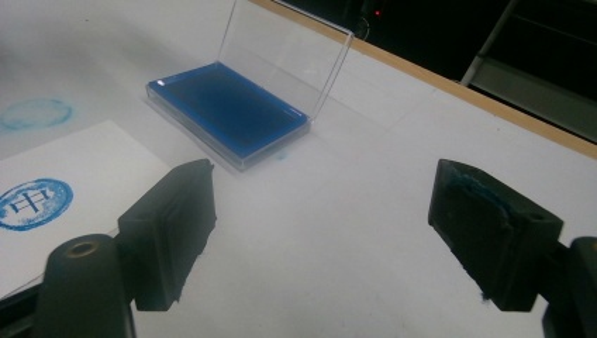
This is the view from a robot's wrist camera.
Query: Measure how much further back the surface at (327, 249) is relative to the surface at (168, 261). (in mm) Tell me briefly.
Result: Approximately 139 millimetres.
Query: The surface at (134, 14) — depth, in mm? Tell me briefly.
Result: Somewhere near 430 millimetres.
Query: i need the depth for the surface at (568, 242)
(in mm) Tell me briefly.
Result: It's about 246 millimetres away.
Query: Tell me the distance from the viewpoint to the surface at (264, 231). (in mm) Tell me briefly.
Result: 208 millimetres, roughly.
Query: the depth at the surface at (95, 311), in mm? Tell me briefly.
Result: I'd say 47 millimetres.
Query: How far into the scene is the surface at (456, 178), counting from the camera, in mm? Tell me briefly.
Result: Depth: 85 millimetres.
